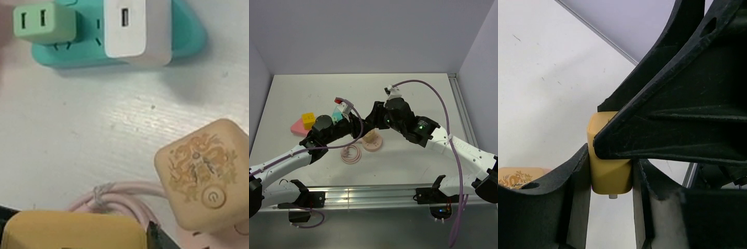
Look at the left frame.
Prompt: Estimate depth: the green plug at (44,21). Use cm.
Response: The depth is 38.3 centimetres.

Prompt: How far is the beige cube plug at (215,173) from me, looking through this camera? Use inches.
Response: I'd estimate 11.5 inches.

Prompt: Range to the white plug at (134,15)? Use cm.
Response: Depth: 34.1 centimetres.

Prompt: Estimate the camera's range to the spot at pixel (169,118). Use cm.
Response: 40.8 centimetres or so.

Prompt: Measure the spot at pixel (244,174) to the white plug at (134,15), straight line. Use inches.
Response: It comes to 5.2 inches.

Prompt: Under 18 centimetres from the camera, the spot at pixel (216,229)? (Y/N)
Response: N

